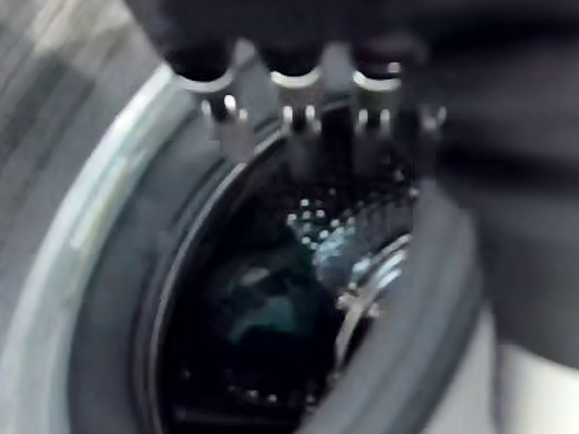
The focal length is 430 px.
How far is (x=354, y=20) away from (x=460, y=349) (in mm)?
109

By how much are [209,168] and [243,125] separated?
0.891 ft

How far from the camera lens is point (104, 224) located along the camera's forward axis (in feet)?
1.323

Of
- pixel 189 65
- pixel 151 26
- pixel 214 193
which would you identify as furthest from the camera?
pixel 214 193

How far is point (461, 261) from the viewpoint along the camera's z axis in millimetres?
147

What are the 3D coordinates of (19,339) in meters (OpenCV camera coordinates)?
(-0.229, 0.106, 0.387)

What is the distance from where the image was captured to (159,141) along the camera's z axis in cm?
41.8

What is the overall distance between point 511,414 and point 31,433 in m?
0.349

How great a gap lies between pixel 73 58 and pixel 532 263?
26.65 inches

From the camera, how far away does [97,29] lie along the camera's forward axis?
62.8cm

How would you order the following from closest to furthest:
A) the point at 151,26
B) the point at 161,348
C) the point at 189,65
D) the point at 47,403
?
the point at 151,26, the point at 189,65, the point at 47,403, the point at 161,348

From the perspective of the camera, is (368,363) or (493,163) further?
(368,363)

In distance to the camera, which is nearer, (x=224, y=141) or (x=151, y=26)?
(x=151, y=26)

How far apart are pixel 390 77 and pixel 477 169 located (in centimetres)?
7.6

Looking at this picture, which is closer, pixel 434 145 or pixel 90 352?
pixel 434 145

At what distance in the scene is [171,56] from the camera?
0.362 feet

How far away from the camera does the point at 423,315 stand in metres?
0.148

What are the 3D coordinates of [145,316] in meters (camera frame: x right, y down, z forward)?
(-0.122, 0.086, 0.376)

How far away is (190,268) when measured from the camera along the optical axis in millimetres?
413

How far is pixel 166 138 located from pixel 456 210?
1.049ft

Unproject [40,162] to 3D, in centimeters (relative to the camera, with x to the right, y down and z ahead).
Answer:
(-32.1, -6.9, 60.4)

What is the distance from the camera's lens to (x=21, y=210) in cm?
57.6

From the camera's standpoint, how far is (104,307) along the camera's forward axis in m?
0.365
